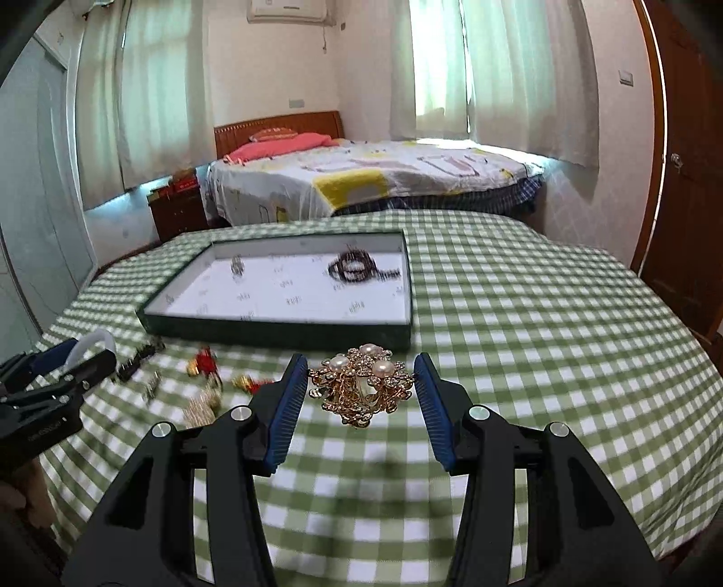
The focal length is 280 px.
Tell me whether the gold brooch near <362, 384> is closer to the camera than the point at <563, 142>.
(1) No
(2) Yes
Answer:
(2) Yes
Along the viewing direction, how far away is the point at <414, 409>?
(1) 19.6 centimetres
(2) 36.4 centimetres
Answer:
(1) 19.6 centimetres
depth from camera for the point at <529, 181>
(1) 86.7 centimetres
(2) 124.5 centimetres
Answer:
(2) 124.5 centimetres
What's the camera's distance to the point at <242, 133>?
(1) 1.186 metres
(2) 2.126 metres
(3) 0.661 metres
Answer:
(2) 2.126 metres
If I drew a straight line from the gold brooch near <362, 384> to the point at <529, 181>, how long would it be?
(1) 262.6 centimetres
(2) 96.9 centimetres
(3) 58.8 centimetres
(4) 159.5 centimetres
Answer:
(4) 159.5 centimetres
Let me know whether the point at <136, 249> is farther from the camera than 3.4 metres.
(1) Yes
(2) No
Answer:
(2) No
